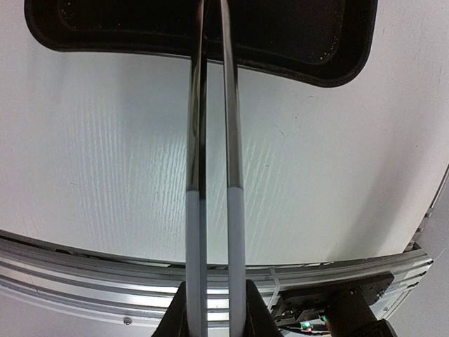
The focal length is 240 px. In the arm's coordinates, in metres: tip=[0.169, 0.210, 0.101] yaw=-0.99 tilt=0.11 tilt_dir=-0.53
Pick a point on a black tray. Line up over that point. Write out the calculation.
Black tray: at (313, 42)
Going straight down, the gripper lands at: (203, 181)
Offset right in the image ~ 0.084 m
Offset up in the image ~ 0.109 m
Image right, in the arm's axes = (cos(yaw), sin(yaw)) = (cos(-0.99), sin(-0.99)) = (0.549, -0.836)
Image up, in the arm's axes = (-sin(yaw), cos(yaw)) = (0.836, 0.549)
Move = offset right * image right + offset up * image up = 0.084 * (0.549, -0.836) + 0.109 * (0.836, 0.549) = (0.137, -0.010) m
Goal = tip + move = (0.169, 0.210) + (0.137, -0.010) = (0.306, 0.200) m
Length of the move = sqrt(0.137**2 + (-0.010)**2) = 0.137 m
Lined up to begin with (within 0.02 m)? 0.137 >= 0.02, so no
